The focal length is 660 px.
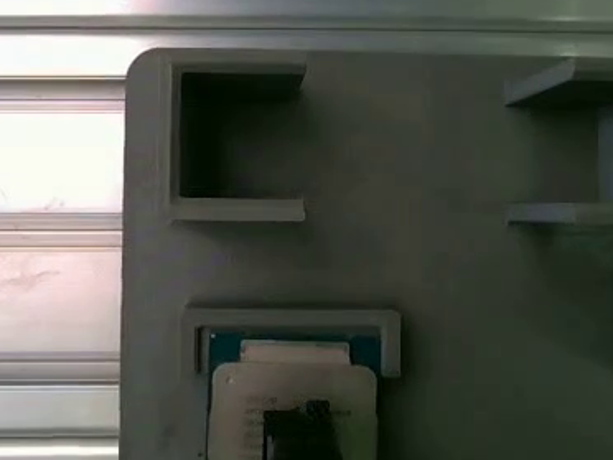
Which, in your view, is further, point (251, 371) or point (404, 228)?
point (404, 228)

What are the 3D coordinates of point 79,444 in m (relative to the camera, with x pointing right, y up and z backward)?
(-0.065, -0.062, -0.188)

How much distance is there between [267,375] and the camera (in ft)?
0.539

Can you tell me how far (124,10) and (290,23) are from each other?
49mm

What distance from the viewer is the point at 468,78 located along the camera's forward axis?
0.187 metres

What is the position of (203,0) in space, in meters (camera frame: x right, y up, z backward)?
(-0.030, 0.067, -0.186)

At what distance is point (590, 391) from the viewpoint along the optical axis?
0.195 meters

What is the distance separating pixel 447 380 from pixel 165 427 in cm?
8.0

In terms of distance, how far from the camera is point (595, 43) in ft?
0.651

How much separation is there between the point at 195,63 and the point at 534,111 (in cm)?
10.2

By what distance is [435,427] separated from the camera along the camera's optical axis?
19.1 cm

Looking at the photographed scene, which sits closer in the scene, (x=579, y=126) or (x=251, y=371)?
(x=251, y=371)

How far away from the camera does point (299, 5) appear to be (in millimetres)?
189

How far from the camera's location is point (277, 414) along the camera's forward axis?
156 millimetres

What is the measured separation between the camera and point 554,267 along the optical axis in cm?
19.2

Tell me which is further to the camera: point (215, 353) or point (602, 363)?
point (602, 363)

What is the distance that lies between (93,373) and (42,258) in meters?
0.036

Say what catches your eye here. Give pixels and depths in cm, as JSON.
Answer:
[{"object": "walled pocket", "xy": [297, 337], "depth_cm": 17.5}, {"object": "cpu", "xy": [289, 393], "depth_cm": 16.5}]
